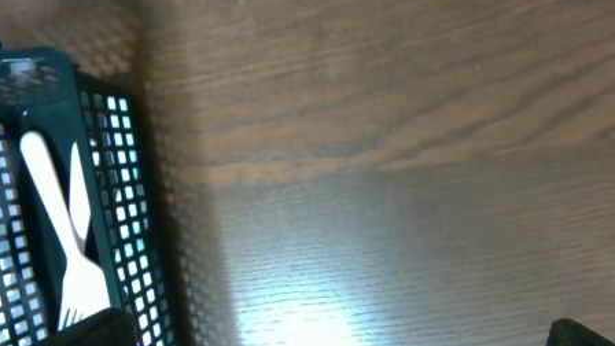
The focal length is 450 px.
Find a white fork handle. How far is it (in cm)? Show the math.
Position in the image: (33, 147)
Endpoints: (28, 132), (72, 256)
Size in pixels = √((72 − 28)² + (256 − 132)²) = 132 px
Physical size ≈ 10.1 cm
Depth = focal length × physical size / size in pixels = 450 × 10.1 / 132 = 34.4 cm
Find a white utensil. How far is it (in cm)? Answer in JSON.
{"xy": [85, 291], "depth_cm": 33.6}
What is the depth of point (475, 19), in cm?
29.7
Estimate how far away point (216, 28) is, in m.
0.322
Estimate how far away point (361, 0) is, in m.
0.306
